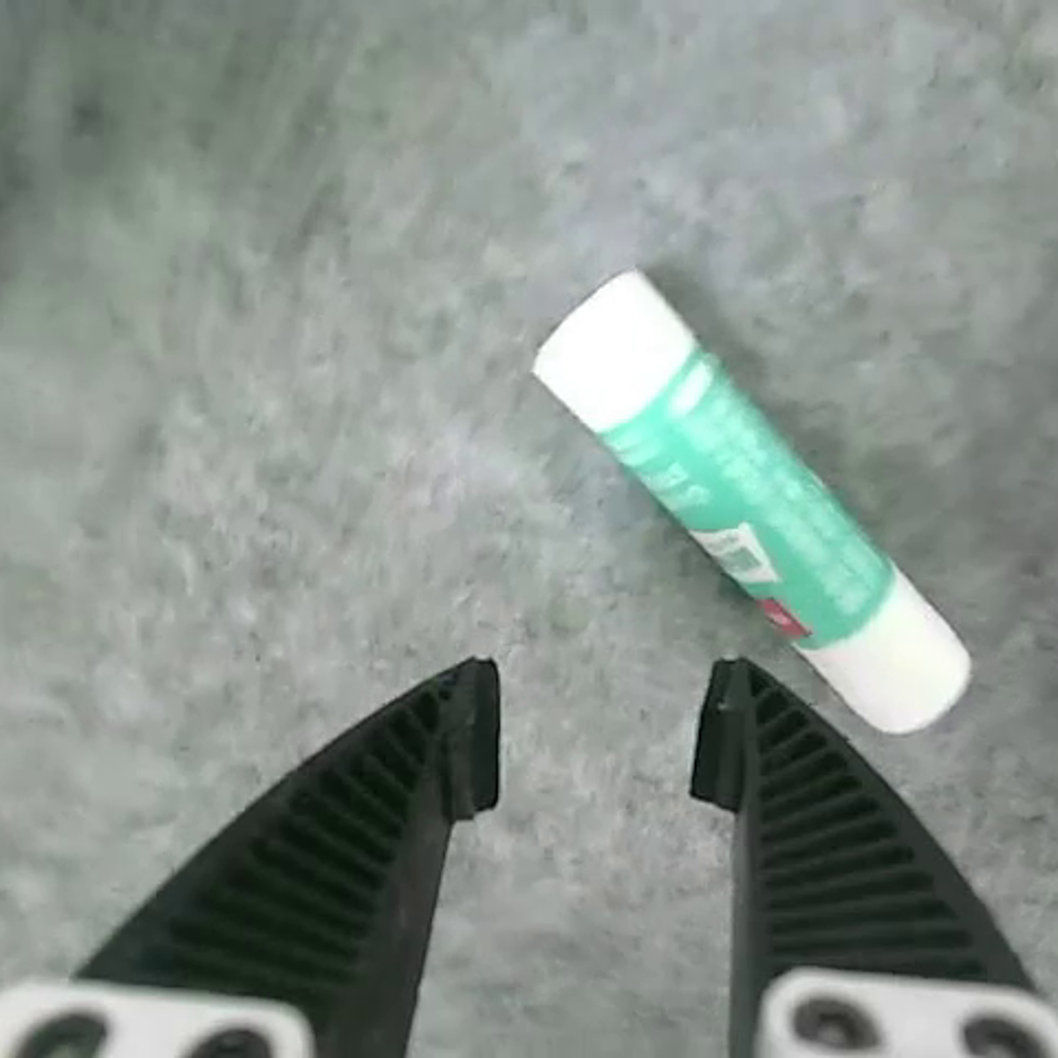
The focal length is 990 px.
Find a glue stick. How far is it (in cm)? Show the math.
Position in the image: (750, 503)
Endpoints: (574, 309), (952, 707)
Size in the image = sqrt((952 - 574)**2 + (707 - 309)**2) = 549 px
True size ~ 8.6 cm
Distance from the camera = focal length * true size / size in the image = 990 * 8.6 / 549 = 15.5 cm
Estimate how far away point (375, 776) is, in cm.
10.7
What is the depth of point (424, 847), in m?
0.105
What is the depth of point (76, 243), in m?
0.144
